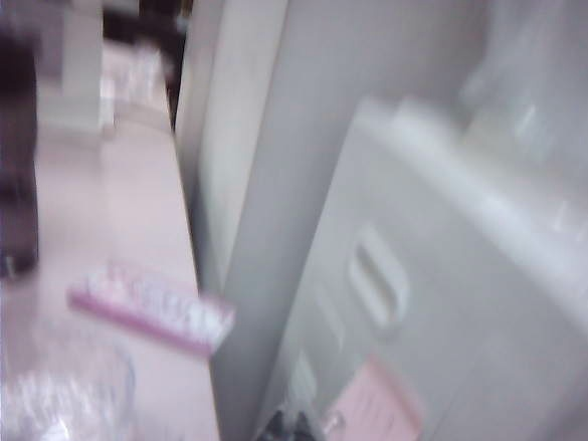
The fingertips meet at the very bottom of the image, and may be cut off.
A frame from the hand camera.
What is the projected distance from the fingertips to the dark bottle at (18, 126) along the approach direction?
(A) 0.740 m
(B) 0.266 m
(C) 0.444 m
B
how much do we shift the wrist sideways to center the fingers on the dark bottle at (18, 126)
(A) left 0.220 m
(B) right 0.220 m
A
